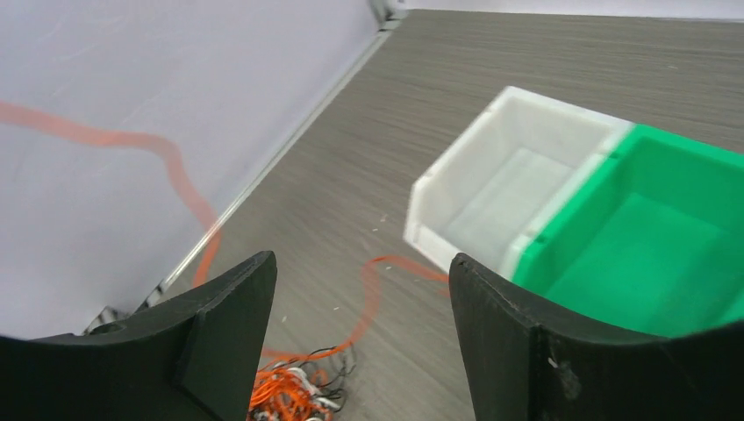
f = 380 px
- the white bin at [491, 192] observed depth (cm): 41
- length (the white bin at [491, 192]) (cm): 19
